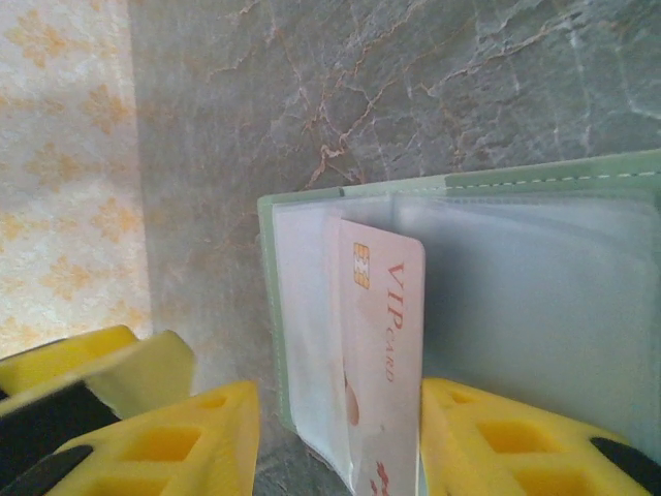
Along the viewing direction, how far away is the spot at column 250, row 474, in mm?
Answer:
Roughly 86 mm
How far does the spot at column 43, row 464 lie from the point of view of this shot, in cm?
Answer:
Roughly 6 cm
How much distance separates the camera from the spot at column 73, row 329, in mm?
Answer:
Roughly 538 mm
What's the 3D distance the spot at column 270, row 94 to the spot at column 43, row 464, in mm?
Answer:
Roughly 155 mm
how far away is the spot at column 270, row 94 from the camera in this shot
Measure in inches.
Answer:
Roughly 7 in
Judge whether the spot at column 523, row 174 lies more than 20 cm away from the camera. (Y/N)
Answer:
N
